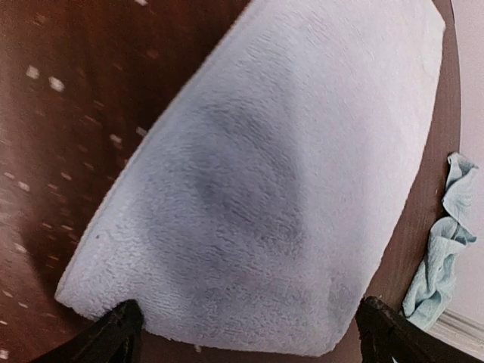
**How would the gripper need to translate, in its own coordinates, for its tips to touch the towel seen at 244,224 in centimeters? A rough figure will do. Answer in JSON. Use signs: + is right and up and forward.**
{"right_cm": 0, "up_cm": 2, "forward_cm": 3}

